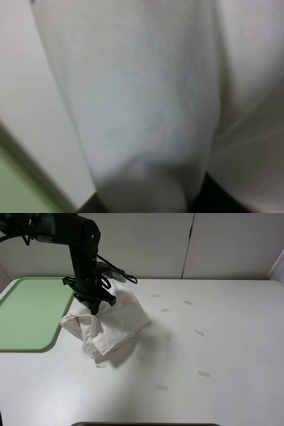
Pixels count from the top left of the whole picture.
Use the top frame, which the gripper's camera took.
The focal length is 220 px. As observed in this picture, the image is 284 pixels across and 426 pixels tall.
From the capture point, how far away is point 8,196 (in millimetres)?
184

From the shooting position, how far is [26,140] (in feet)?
0.54

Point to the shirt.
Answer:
[146, 102]

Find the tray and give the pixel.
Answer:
[39,106]

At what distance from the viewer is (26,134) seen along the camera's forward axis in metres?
0.16

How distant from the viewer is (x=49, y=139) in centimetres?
16.1

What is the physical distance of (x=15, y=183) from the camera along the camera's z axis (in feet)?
0.59

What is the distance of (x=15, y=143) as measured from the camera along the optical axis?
168mm
